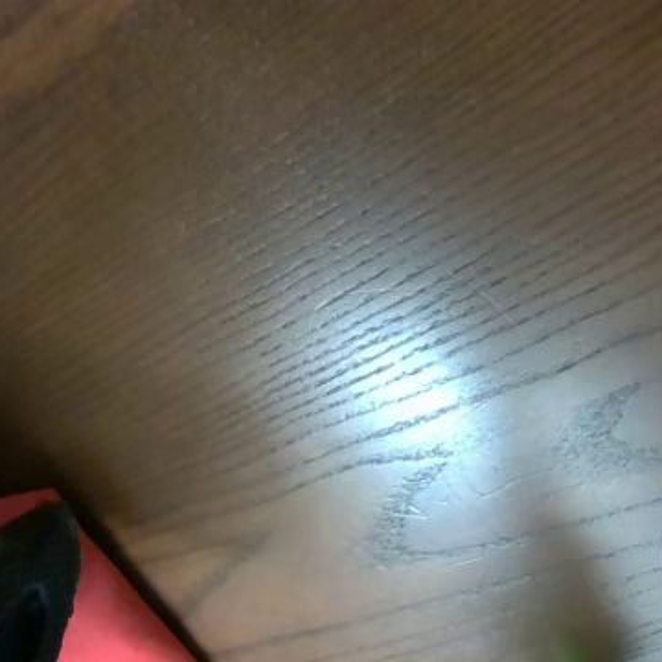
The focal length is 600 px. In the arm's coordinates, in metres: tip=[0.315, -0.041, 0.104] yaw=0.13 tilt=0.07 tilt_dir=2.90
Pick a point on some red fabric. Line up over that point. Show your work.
Red fabric: pixel (109, 624)
Where the gripper would land: (392, 295)
Error right in the image ≈ -0.120 m
Error up in the image ≈ -0.152 m
Image right, in the arm's axes = (cos(yaw), sin(yaw)) = (cos(0.13), sin(0.13)) = (0.992, 0.130)
Image up, in the arm's axes = (-sin(yaw), cos(yaw)) = (-0.130, 0.992)
Move = error right × image right + error up × image up = -0.120 × (0.992, 0.130) + (-0.152) × (-0.130, 0.992) = (-0.099, -0.166) m
New position = tip + move = (0.315, -0.041) + (-0.099, -0.166) = (0.216, -0.207) m
Length of the move = √((-0.099)² + (-0.166)²) = 0.193 m
Lined up before moving (within 0.02 m)? 0.193 ≥ 0.02, so no
